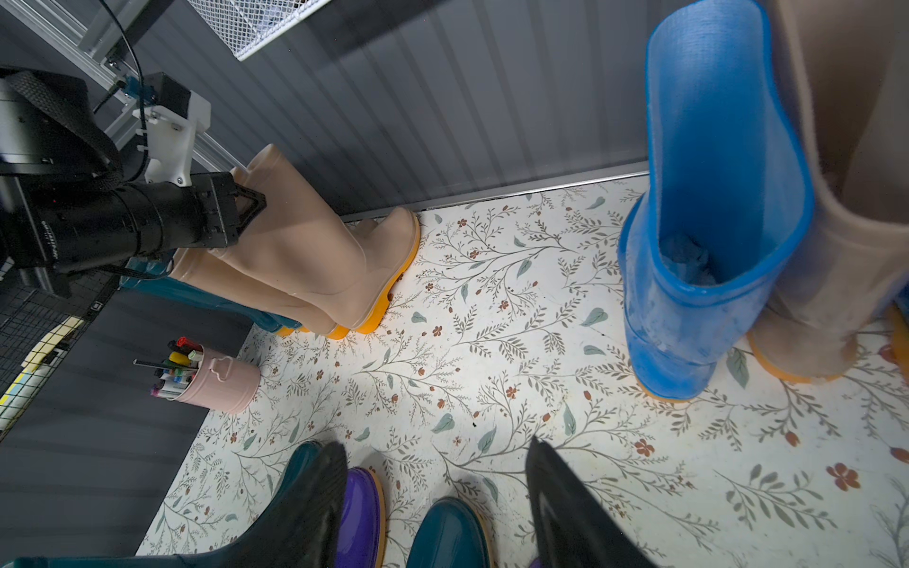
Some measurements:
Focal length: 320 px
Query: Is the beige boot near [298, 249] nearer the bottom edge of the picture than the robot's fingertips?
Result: No.
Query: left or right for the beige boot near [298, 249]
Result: Easy: left.
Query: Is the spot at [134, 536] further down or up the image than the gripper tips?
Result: In the image, the spot at [134, 536] appears further down.
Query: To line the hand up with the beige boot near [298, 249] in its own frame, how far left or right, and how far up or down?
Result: Go 18.4 cm to the left and 6.3 cm down.
